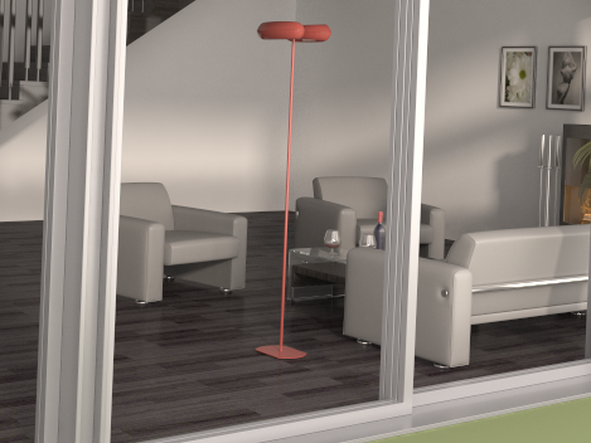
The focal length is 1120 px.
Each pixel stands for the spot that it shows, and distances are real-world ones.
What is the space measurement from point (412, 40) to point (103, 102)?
1.61 metres

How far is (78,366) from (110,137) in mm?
809

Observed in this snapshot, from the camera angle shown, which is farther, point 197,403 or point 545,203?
point 545,203

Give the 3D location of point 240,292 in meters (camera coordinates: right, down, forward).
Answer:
(-0.39, 0.49, 7.90)

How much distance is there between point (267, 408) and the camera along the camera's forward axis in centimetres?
514

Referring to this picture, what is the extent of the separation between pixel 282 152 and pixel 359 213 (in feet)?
12.8

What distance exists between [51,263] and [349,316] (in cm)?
285

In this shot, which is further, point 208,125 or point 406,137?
point 208,125

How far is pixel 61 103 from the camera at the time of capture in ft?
12.8

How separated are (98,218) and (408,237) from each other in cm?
158

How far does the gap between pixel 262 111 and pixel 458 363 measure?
7.30 metres

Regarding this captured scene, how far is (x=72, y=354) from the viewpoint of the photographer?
13.0ft

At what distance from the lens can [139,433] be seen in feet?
15.3

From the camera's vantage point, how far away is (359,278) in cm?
645

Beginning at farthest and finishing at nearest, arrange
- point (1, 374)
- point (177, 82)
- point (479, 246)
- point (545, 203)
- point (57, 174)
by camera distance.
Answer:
point (177, 82)
point (545, 203)
point (479, 246)
point (1, 374)
point (57, 174)

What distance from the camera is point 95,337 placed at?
13.2 ft

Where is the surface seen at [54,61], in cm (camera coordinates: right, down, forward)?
(-86, -57, 390)

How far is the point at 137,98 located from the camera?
465 inches

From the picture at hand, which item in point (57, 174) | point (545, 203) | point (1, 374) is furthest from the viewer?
point (545, 203)

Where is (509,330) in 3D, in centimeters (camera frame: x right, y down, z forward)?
(131, 66, 716)

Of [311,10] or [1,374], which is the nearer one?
[1,374]

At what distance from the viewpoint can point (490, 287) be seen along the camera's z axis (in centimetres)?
618

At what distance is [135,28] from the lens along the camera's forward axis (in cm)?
1055
